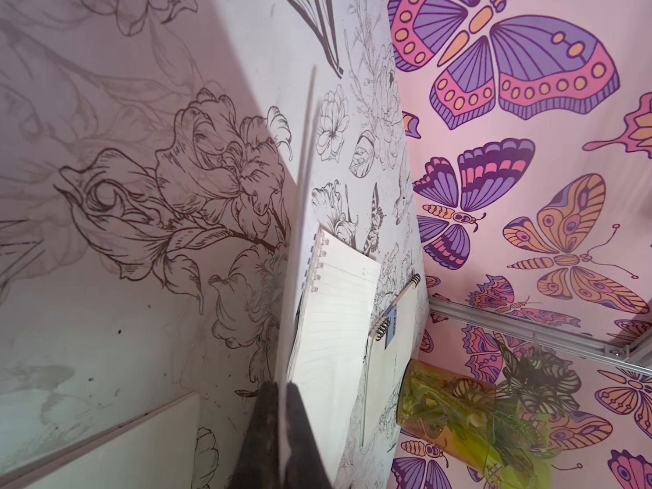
Question: How far into the scene is the spot at pixel <35, 316>, counting from the camera? A rough figure will do.
Answer: I'd say 9 cm.

Question: Please compare the spot at pixel <0, 215> and the spot at pixel <177, 404> and say which is nearer to the camera.
Answer: I'd say the spot at pixel <0, 215>.

Question: How much distance separates the camera from the spot at pixel <37, 51>? A rough figure will do.
Answer: Roughly 8 cm.

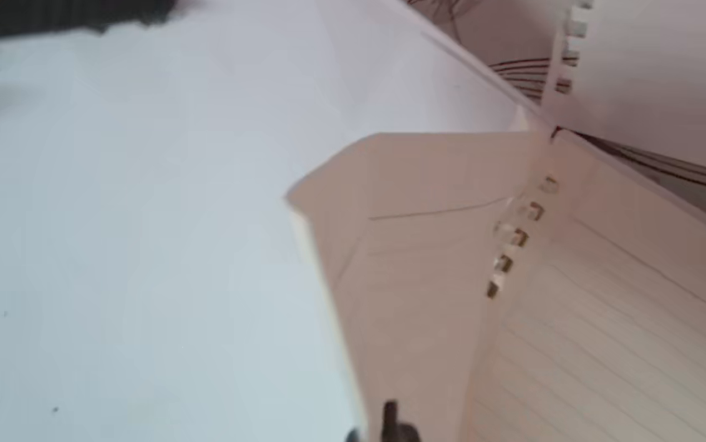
Question: How far into the scene is the spot at pixel <519, 233>, counting from the camera? A rough figure will do.
Answer: I'd say 19 cm.

Question: How much distance separates the camera from the spot at pixel <569, 261>? A rough figure will do.
Answer: Roughly 19 cm.

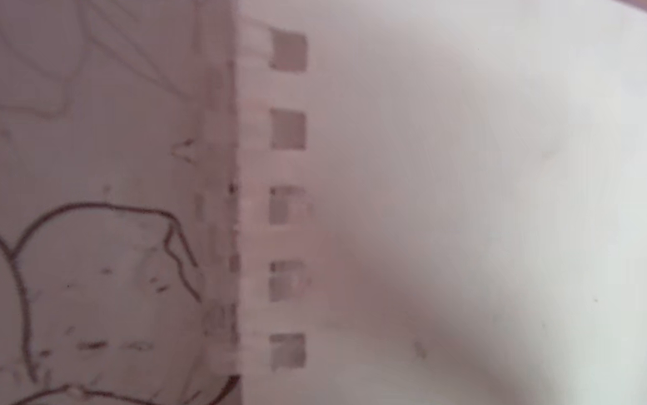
Question: How far into the scene is the spot at pixel <189, 332>, counting from the camera? A rough figure will do.
Answer: I'd say 9 cm.

Question: How much distance separates the camera from the spot at pixel <22, 348>? A rough figure will do.
Answer: Roughly 8 cm.

